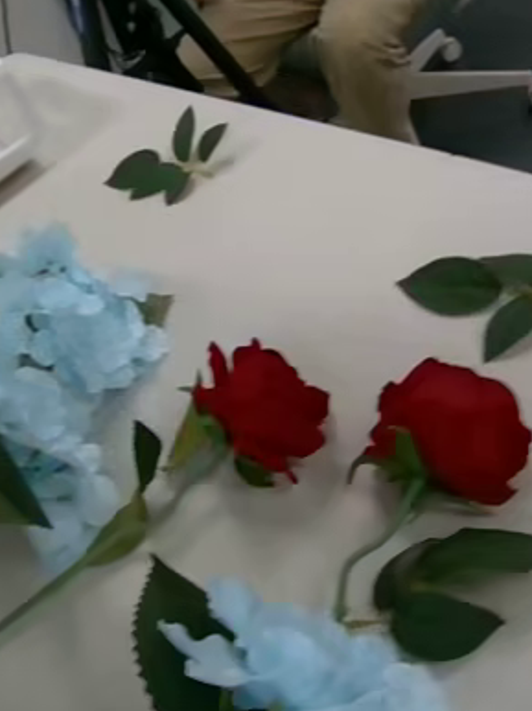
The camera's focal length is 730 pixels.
<question>So how far away from us is the point at (496, 571) in this picture?
A: 7 inches B: 4 inches C: 15 inches</question>
<answer>C</answer>
<question>How far is the point at (512, 507) from where the picture was taken?
A: 73 inches B: 159 inches C: 15 inches D: 34 inches</question>
<answer>C</answer>
<question>Could you estimate how far the point at (503, 253) is from the camera?
A: 12 inches B: 20 inches</question>
<answer>B</answer>
